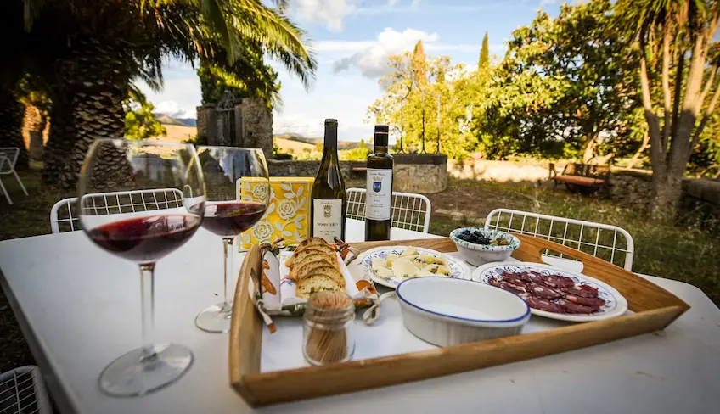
Find the depth of the wooden serving tray located at [440, 359]. In centimeters, please.
40.4
Estimate depth: the spot at [327, 169]. In centimeters, please.
89.2
How much distance separates the camera from the second wine glass located at [231, 211] in centimeters?
55.7
In this picture, how far from the camera is the spot at [105, 160] in centimeters?
44.7
Depth of the spot at [296, 216] minus depth of the small white bowl located at [458, 310] in centimeters?
30.7
Tell me which of the white ceramic plate located at [579, 279] and the spot at [154, 157] sits nearer to the lens.
spot at [154, 157]
Estimate the distance that separates the wooden serving tray located at [440, 359] and the small white bowl located at [458, 310]. In centimeters, please.
13.1
From the white ceramic plate located at [579, 279], how far is the second wine glass located at [231, 211] in centimeters?
52.4
